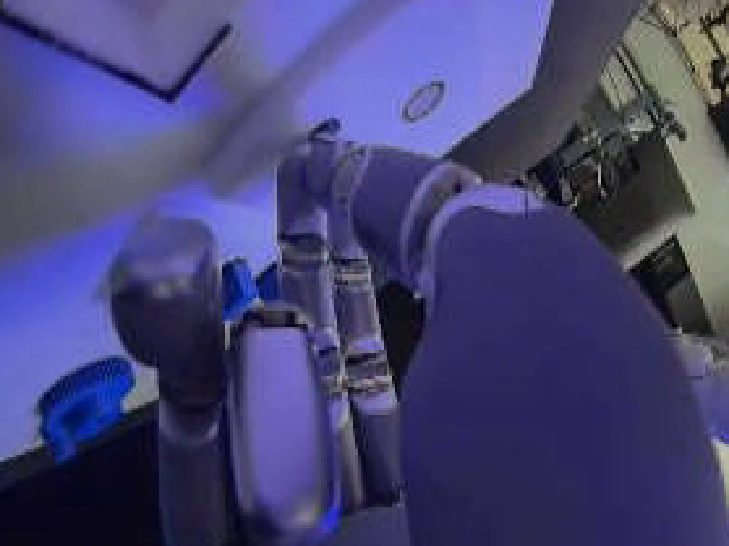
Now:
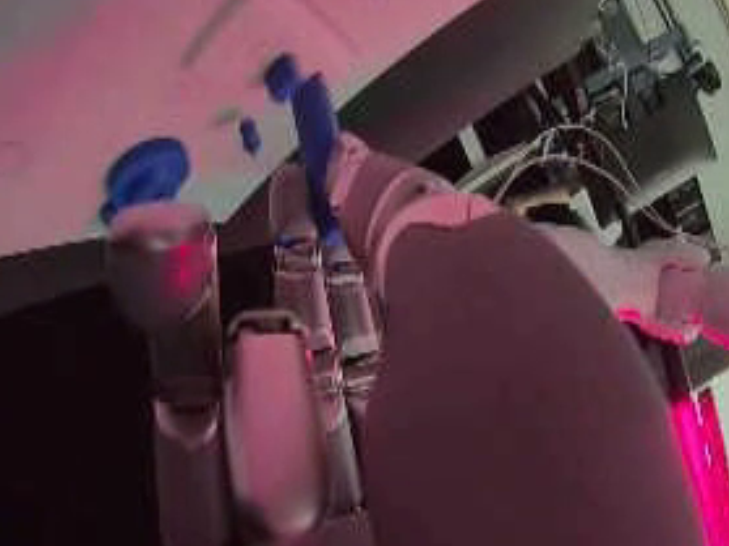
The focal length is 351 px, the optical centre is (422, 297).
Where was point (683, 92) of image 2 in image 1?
[657, 152]
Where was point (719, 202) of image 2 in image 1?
[699, 253]
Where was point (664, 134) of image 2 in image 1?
[642, 196]
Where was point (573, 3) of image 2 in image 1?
[562, 109]
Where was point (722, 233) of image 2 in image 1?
[704, 284]
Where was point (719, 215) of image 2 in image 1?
[700, 265]
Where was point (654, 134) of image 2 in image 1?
[631, 198]
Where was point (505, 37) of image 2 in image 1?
[491, 158]
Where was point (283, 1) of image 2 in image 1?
[218, 215]
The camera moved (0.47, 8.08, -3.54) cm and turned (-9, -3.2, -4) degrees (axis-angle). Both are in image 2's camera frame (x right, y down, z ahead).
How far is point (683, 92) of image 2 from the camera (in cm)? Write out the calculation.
In image 1: (657, 152)
Lens distortion: too large to triangulate
Depth ~ 104.1 cm
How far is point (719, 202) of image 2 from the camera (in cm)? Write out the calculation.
In image 1: (699, 253)
Lens distortion: too large to triangulate
Depth ~ 191.1 cm
